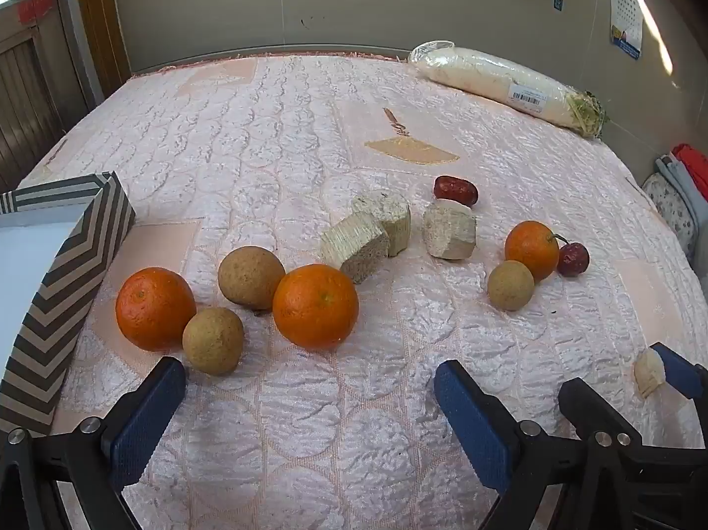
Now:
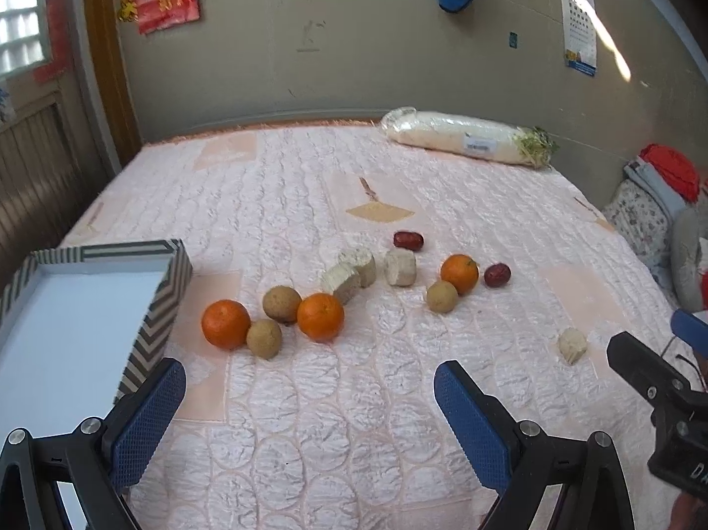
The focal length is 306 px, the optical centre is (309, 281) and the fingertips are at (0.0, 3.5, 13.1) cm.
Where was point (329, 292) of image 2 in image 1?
[334, 264]
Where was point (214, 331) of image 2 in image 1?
[130, 321]
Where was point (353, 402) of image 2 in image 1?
[360, 471]
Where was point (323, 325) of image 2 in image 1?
[317, 328]
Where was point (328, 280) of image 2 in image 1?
[333, 240]
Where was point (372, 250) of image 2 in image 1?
[406, 198]
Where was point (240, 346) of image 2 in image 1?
[174, 349]
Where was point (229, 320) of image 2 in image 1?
[154, 307]
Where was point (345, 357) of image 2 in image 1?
[353, 383]
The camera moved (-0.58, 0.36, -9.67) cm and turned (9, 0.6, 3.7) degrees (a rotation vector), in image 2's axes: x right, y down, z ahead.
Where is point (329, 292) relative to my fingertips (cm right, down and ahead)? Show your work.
Match in image 1: (334, 264)
Lens distortion: small
With the camera's turn undone = (334, 264) rotated by (-9, -0.6, -3.7) degrees = (331, 311)
Disparity in y = 311 - 292 = 19 px
Pixels from centre = 311 - 281 = 30 px
Depth = (focal length · move down - pixels from centre · move ahead) / disparity = (306 · 0.36 - 30 · (-9.67)) / 19 = (110.16 - (-290.1)) / 19 = 400.26 / 19 = 21.1 cm
Right of the camera = (x - centre x) · depth / focal length = (329 - 309) · 21.1 / 306 = 1.4 cm
Down from the camera = (y - centre y) · depth / focal length = (292 - 281) · 21.1 / 306 = 0.8 cm
Offset = (right, down, depth) - fingertips = (1.4, 0.8, 21.1) - (0.0, 3.5, 13.1) = (1.4, -2.7, 8.0) cm
Between the fingers? no
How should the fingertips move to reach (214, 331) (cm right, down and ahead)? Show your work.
Match in image 1: (130, 321)
Lens distortion: too large to triangulate
Depth by eye ≈ 19.3 cm
Right of the camera ≈ -6.2 cm
Down from the camera ≈ 3.3 cm
Offset = (right, down, depth) - fingertips = (-6.2, 3.3, 19.3) - (0.0, 3.5, 13.1) = (-6.2, -0.2, 6.2) cm
Between the fingers? no
